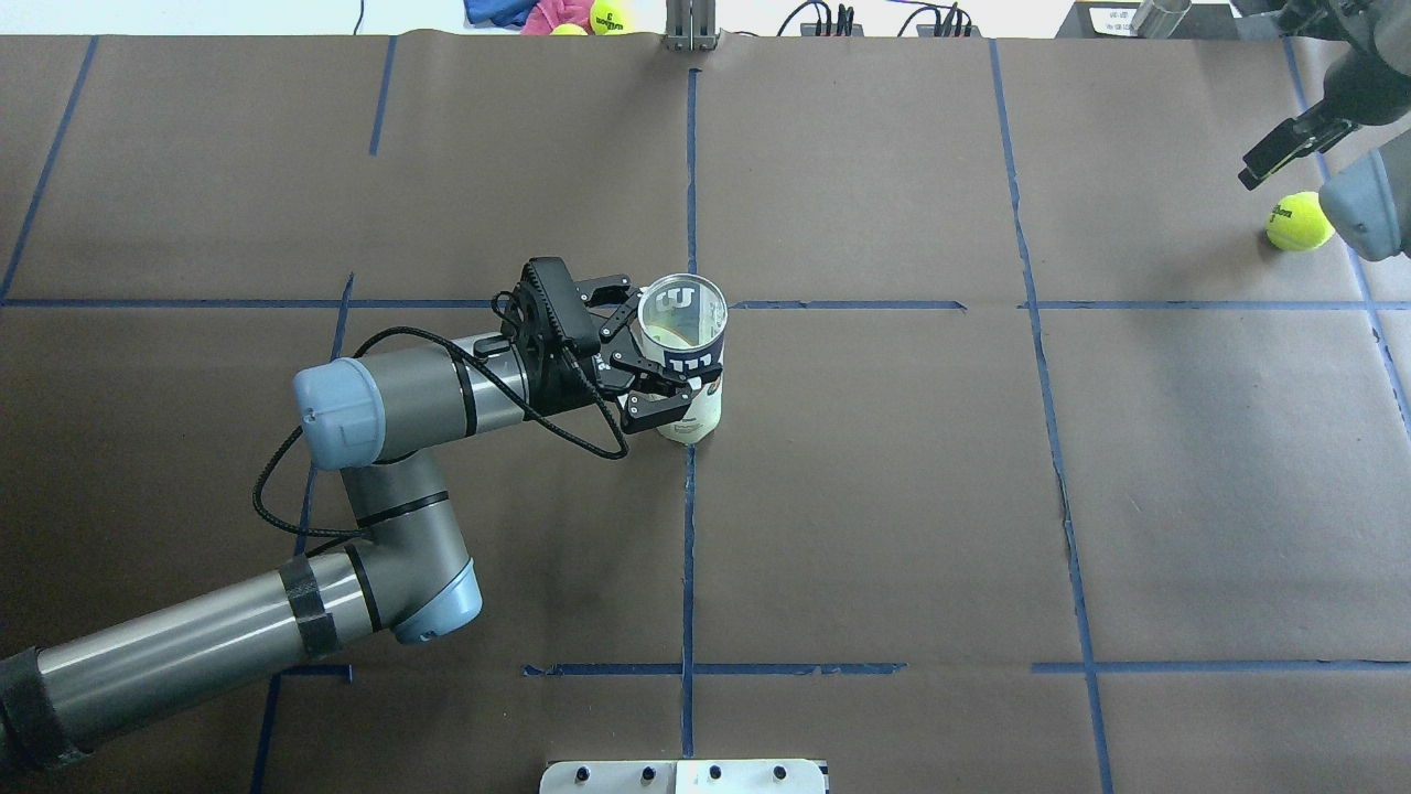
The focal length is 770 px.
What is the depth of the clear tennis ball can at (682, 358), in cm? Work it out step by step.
Actual size ≈ 7.0 cm
Endpoints: (642, 358), (721, 358)
Size in the image = 721 - 642 = 79 px
Distance from the camera = focal length × actual size / size in the image = 770 × 7.0 / 79 = 68.2 cm
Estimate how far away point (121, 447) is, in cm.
82.7
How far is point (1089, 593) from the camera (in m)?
0.786
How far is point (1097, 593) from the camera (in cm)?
78.7
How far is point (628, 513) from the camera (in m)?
0.813
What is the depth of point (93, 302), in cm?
89.2
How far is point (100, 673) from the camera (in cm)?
51.2
